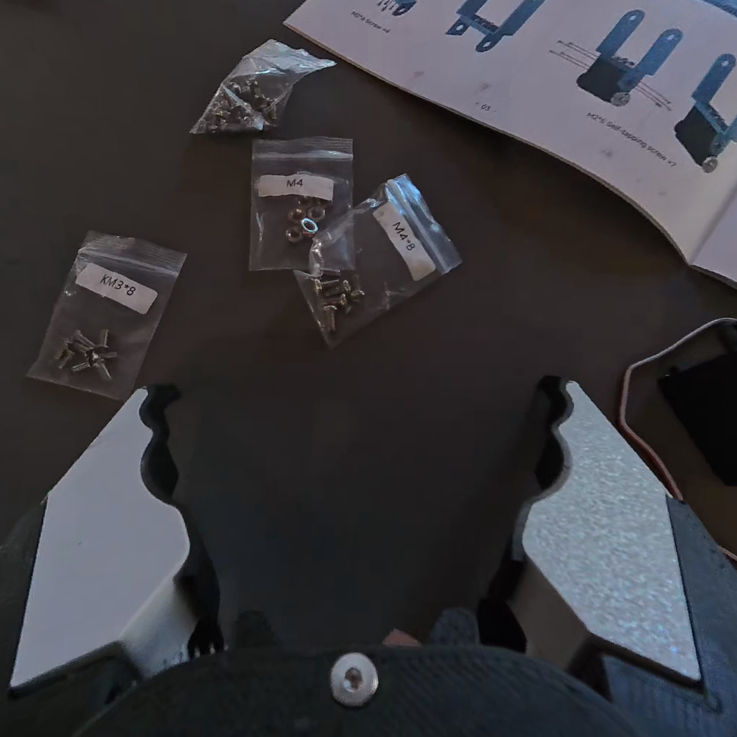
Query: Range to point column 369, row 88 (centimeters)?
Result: 19 cm.
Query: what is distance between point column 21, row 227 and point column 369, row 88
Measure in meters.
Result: 0.16 m.
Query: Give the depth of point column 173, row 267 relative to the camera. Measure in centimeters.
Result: 16 cm.
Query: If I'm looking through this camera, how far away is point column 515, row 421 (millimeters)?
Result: 141 mm.
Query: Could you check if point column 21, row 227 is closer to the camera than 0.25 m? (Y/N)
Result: Y.
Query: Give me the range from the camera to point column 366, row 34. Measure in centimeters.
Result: 20 cm.
